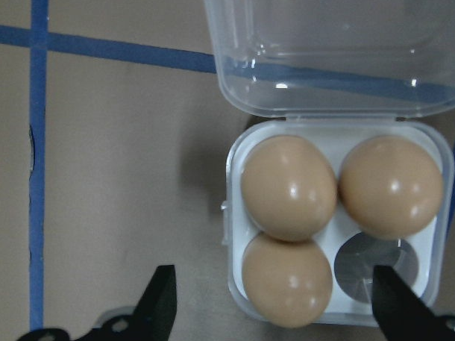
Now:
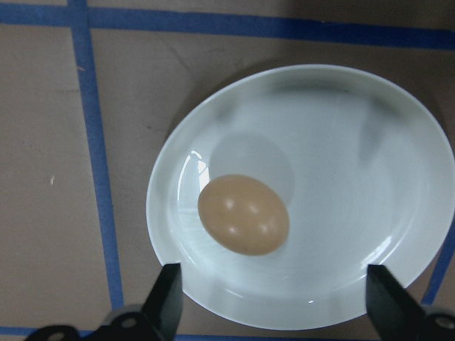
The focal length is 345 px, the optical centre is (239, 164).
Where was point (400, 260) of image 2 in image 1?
out of view
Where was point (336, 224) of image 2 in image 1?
out of view
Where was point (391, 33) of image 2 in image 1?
out of view
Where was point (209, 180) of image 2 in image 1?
out of view
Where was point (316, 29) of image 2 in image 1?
out of view
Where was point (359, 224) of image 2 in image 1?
out of view
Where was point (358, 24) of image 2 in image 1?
out of view
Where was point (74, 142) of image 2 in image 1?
out of view
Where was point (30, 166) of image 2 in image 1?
out of view
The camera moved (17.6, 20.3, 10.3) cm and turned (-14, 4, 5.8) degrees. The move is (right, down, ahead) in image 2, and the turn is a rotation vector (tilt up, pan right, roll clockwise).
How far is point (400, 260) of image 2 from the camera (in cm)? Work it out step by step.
Same point in image 1: out of view, so can't triangulate
Estimated depth: about 23.5 cm
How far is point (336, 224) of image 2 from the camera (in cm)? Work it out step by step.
Same point in image 1: out of view, so can't triangulate
Estimated depth: about 22.8 cm
